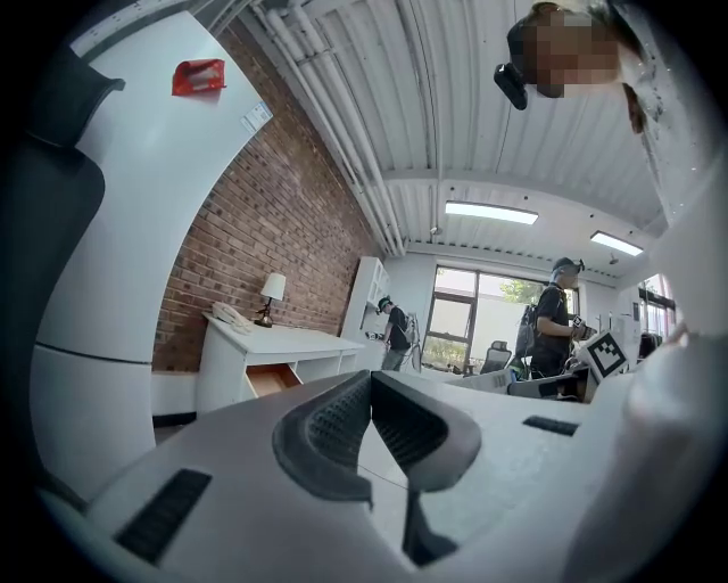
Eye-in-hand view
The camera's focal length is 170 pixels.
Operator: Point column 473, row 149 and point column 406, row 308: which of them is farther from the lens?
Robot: Point column 406, row 308, by depth.
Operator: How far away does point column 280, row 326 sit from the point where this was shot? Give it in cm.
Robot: Around 133 centimeters.
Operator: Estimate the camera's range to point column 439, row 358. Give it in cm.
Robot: 321 centimeters, roughly.
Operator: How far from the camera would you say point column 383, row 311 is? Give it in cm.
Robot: It's roughly 244 centimeters from the lens.
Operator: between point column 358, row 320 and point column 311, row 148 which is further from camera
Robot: Point column 358, row 320.
